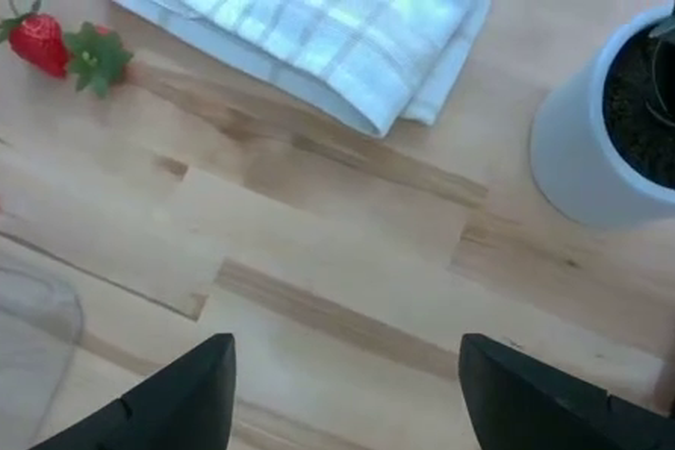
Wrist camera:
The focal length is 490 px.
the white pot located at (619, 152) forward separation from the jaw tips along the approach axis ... 14 cm
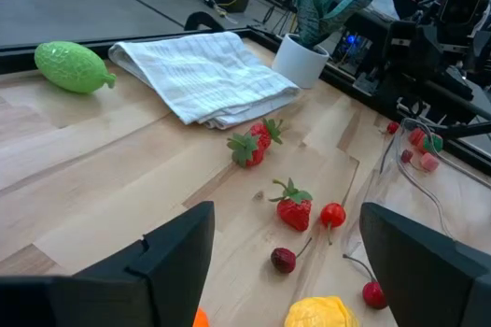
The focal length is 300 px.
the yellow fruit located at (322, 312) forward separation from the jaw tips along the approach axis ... 7 cm
